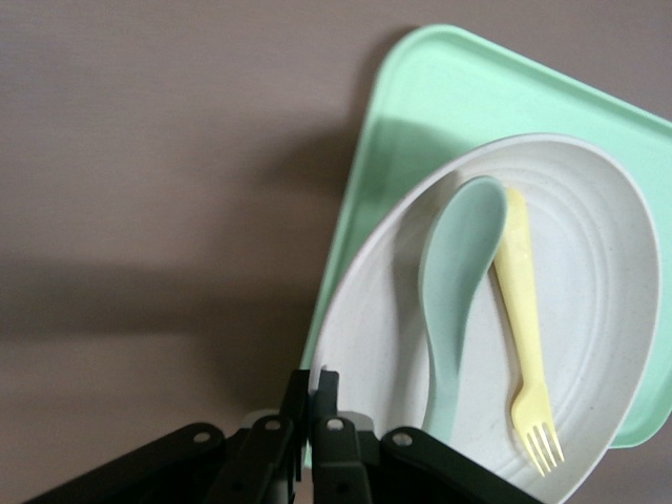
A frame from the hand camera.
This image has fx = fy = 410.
> I'd like the distance from the camera to the tray at (x=463, y=95). Round it. Reply in plain English.
The tray at (x=463, y=95) sits 0.22 m from the camera.
> What is the depth value of the fork at (x=523, y=316)? Round it. Reply in plain English.
The picture puts the fork at (x=523, y=316) at a depth of 0.20 m.
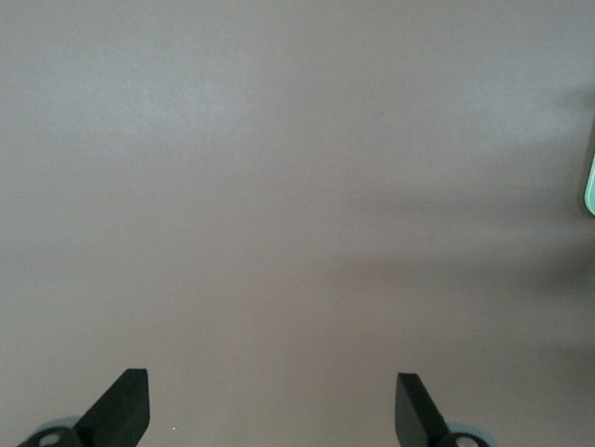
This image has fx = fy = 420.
> I'd like the distance from the camera to pixel (x=54, y=322). Round it. Reply in plain English.
Pixel (x=54, y=322) sits 0.62 m from the camera.
> What is the depth value of pixel (x=147, y=137)? Round it. Reply in plain English.
The picture puts pixel (x=147, y=137) at a depth of 0.57 m.
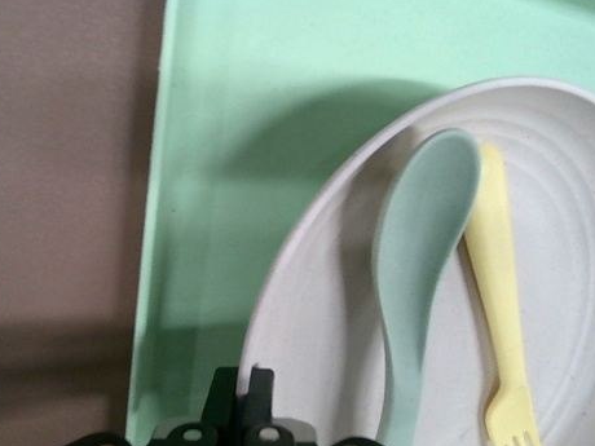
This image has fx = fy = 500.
> I'd like the distance from the camera to the tray at (x=283, y=56). Round it. Reply in plain English.
The tray at (x=283, y=56) sits 0.17 m from the camera.
> What is the depth value of the plate at (x=594, y=248)? Round it. Reply in plain English.
The picture puts the plate at (x=594, y=248) at a depth of 0.21 m.
